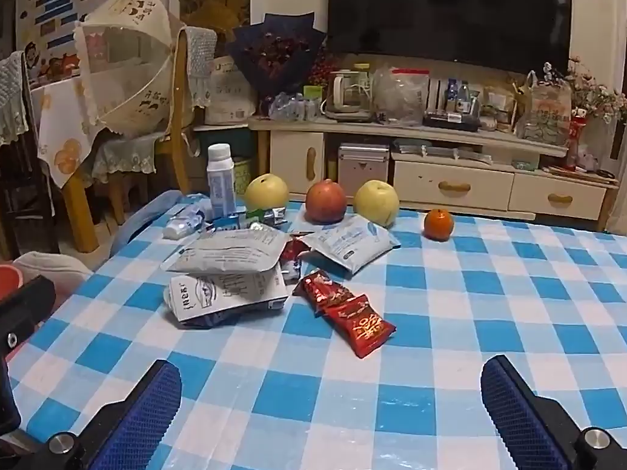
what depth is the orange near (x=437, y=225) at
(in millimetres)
Somewhere near 594 millimetres.
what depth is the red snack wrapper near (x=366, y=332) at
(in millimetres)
Somewhere near 386 millimetres.
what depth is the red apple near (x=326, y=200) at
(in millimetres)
Somewhere near 628 millimetres.
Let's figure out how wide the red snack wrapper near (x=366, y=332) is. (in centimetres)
4.1 centimetres wide.
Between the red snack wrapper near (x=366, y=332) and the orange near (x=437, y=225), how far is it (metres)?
They're about 0.280 metres apart.
